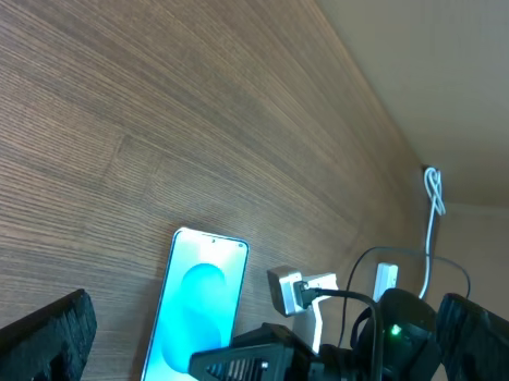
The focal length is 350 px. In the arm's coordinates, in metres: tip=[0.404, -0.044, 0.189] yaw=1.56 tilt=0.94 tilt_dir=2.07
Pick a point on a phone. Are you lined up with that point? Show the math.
Phone: at (203, 279)
Going straight down, the gripper lands at: (28, 225)
Error right in the image ≈ 0.137 m
Error up in the image ≈ -0.066 m
Image right, in the arm's axes = (cos(yaw), sin(yaw)) = (cos(1.56), sin(1.56)) = (0.011, 1.000)
Image up, in the arm's axes = (-sin(yaw), cos(yaw)) = (-1.000, 0.011)
Move = error right * image right + error up * image up = 0.137 * (0.011, 1.000) + (-0.066) * (-1.000, 0.011) = (0.068, 0.136) m
New position = tip + move = (0.404, -0.044) + (0.068, 0.136) = (0.472, 0.092) m
Distance to move = sqrt(0.068^2 + 0.136^2) = 0.152 m
Lined up (within 0.02 m)? 0.152 >= 0.02, so no
